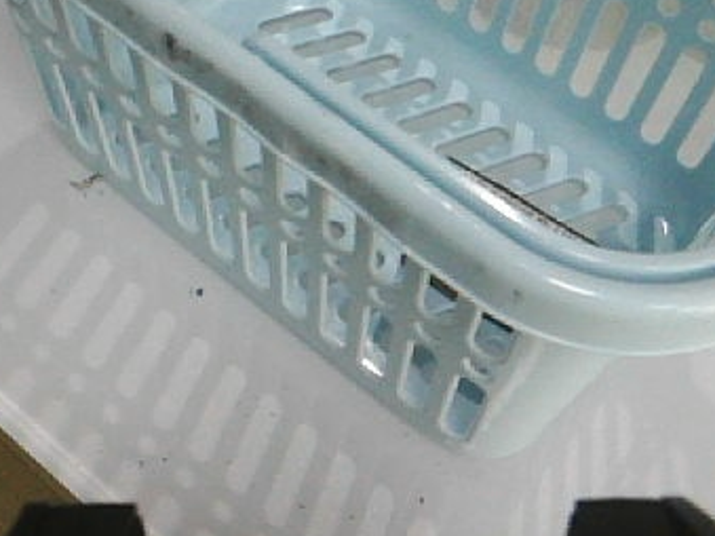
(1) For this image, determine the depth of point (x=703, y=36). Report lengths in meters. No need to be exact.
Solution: 0.41 m.
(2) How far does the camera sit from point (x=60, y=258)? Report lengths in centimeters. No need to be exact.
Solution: 44 cm.
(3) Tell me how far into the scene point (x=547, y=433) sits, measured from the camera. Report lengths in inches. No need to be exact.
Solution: 16 in.
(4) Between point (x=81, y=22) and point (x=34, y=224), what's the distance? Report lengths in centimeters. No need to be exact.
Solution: 13 cm.
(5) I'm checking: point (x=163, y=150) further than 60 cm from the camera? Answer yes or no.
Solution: No.
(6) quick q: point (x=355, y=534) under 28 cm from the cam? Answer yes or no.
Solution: No.
